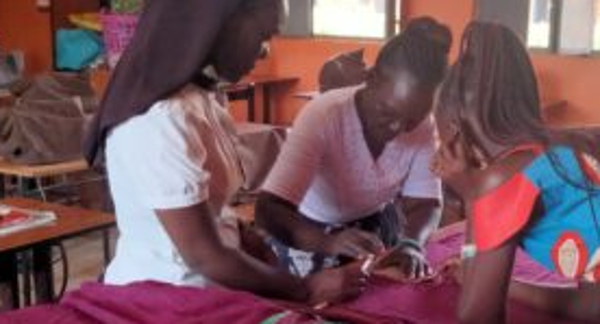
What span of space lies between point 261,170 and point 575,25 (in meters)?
2.50

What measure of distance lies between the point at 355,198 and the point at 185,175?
0.82 m

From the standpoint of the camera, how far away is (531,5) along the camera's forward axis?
599cm

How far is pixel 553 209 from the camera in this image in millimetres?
1371

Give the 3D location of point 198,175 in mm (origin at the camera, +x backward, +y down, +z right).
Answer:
(-1563, 21, -160)

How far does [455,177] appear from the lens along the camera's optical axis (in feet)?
4.96

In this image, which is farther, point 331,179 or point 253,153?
point 253,153

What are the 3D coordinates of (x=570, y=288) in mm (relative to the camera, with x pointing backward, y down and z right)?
(-1624, 221, 472)

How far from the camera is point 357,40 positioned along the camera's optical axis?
265 inches

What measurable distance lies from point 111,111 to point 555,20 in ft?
15.3

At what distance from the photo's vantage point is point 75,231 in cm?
274

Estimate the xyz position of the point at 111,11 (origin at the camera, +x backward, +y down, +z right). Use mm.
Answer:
(-7389, -1121, -1389)

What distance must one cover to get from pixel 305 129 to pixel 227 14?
0.72 metres

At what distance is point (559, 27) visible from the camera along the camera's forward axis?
5797mm

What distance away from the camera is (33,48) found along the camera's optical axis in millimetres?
7891

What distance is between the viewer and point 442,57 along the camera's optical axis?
7.19ft

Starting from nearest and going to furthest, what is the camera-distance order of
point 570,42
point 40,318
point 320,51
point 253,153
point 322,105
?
point 40,318
point 322,105
point 253,153
point 570,42
point 320,51

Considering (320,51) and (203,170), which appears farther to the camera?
(320,51)

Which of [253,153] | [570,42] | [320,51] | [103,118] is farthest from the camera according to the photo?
[320,51]

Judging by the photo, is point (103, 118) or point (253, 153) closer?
point (103, 118)

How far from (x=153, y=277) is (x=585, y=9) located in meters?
4.68

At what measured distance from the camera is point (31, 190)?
16.0ft

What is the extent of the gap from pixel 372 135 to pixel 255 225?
35cm
